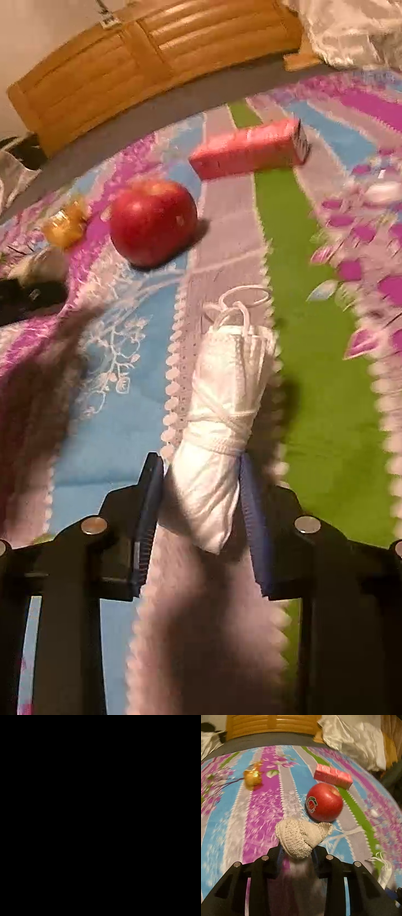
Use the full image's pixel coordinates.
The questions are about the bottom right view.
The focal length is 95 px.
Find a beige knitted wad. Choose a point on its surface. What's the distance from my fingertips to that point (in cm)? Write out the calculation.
Where the fingertips would meet: pixel (297, 842), depth ≈ 13.1 cm
Beige knitted wad: pixel (296, 837), depth ≈ 8.7 cm
Ahead = object depth - fingertip depth = 8.7 - 13.1 = -4.4 cm
Right of the fingertips ≈ -0.1 cm
Down from the fingertips ≈ -1.7 cm
Straight-line distance = √(ahead² + right² + down²) = √((-4.4)² + (-0.1)² + (-1.7)²) = 4.7 cm
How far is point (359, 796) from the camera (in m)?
0.269
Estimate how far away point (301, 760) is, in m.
0.367
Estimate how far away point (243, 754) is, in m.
0.372
